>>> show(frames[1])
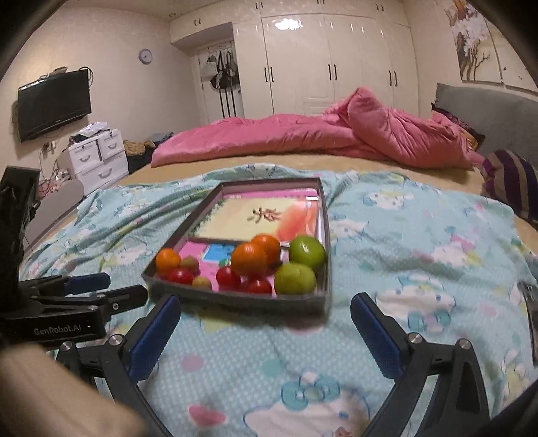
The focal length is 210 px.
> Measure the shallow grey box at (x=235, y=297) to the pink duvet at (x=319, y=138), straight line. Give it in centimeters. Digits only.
68.8
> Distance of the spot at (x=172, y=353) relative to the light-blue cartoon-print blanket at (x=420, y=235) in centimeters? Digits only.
37.3
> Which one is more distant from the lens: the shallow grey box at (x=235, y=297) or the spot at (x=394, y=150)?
spot at (x=394, y=150)
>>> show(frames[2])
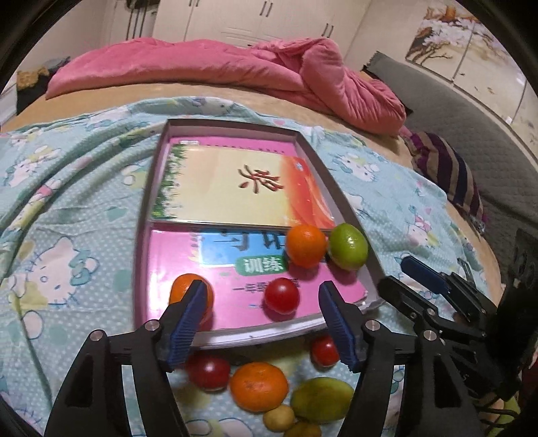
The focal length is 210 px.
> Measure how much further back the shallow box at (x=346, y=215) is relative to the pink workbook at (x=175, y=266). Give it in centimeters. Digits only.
7.7
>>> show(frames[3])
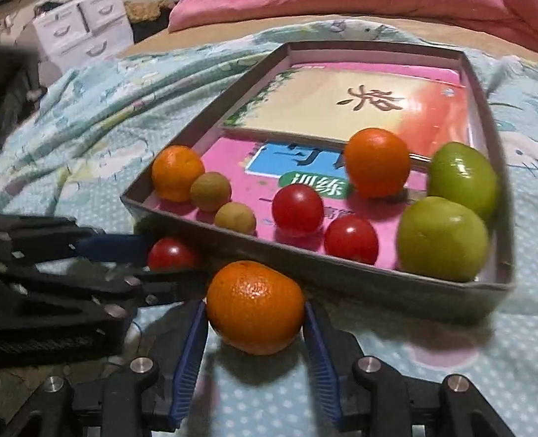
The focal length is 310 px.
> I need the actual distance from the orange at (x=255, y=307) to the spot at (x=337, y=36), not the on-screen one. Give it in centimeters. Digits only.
43.1
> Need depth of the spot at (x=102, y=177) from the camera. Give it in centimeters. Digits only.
25.5
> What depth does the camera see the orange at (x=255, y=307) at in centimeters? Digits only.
10.8
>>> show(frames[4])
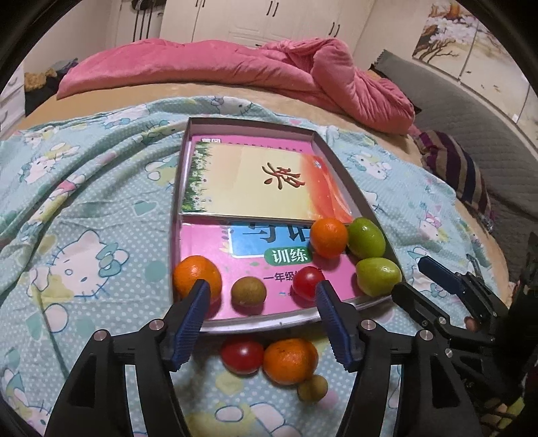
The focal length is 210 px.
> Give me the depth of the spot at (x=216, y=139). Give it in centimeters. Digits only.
30.0
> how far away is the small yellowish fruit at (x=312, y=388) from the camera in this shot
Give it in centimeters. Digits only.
11.8
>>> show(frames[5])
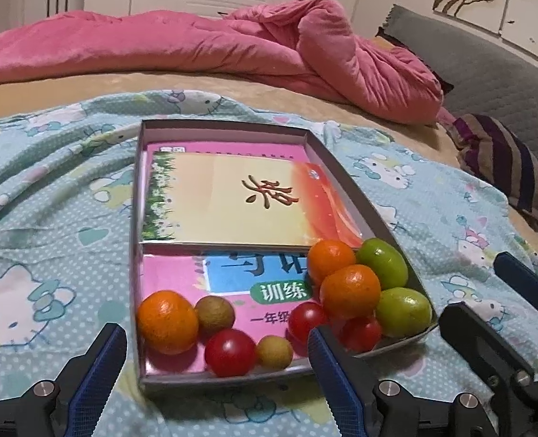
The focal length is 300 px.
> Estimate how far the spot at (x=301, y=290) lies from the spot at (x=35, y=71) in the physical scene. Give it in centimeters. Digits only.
72.7
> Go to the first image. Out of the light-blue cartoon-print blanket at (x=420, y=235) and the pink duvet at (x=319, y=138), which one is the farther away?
pink duvet
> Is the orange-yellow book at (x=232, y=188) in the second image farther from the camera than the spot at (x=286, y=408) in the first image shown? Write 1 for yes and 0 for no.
1
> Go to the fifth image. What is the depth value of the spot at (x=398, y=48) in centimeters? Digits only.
99.9
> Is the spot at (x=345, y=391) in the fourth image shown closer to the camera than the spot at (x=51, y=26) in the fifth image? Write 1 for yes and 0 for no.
1
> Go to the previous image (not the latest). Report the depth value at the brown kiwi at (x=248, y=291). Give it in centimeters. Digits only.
15.0
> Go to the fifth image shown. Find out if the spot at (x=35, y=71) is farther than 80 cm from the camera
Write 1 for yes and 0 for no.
0
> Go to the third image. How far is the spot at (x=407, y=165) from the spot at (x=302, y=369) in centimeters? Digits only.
11.9
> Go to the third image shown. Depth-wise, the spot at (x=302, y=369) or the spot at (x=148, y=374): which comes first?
spot at (x=148, y=374)
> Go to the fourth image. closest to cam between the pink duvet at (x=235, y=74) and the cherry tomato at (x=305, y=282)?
cherry tomato
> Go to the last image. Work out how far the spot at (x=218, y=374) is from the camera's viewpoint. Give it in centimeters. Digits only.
14.4
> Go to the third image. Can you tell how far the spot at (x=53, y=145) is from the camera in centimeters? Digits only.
34.3
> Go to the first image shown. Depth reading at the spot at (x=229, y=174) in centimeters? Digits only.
54.0
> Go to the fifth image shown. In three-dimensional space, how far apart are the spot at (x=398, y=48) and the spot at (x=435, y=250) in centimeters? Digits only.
107.3
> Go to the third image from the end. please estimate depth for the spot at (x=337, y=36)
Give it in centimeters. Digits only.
39.1
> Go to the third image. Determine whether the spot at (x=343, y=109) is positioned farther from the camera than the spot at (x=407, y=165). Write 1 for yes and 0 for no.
1
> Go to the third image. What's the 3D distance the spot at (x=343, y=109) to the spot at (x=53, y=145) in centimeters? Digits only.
38.0
